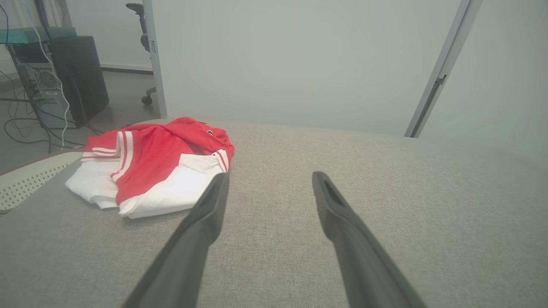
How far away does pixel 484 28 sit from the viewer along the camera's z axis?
0.614 meters

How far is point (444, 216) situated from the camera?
0.268 metres

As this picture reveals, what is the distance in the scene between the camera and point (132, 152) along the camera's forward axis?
0.926 ft

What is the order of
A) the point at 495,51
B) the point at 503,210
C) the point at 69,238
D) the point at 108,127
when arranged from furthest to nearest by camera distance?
1. the point at 108,127
2. the point at 495,51
3. the point at 503,210
4. the point at 69,238

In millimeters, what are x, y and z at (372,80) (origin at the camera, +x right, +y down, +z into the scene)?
(340, -231, 712)

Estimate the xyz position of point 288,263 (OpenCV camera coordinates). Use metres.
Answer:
(0.016, 0.112, 0.205)

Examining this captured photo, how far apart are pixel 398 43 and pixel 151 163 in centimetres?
75.4

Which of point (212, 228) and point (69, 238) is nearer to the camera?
point (212, 228)

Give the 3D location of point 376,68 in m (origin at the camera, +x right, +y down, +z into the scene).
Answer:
(0.344, -0.266, 0.692)

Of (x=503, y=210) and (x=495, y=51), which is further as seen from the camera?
(x=495, y=51)

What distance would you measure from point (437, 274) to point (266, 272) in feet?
0.570

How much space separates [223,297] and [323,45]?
27.14 inches

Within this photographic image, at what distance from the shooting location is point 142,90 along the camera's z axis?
181.5 centimetres

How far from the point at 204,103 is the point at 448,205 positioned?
729mm

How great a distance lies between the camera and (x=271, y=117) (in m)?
0.787

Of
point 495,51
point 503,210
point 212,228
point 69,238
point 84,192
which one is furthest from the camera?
point 495,51

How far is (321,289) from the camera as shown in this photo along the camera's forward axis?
189 millimetres

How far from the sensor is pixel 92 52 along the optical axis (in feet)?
4.151

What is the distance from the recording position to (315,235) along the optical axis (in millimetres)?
231

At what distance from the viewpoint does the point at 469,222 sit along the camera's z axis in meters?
0.264

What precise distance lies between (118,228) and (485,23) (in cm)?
102.2

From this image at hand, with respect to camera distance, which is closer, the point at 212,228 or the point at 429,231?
the point at 212,228

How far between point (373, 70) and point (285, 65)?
0.968 ft
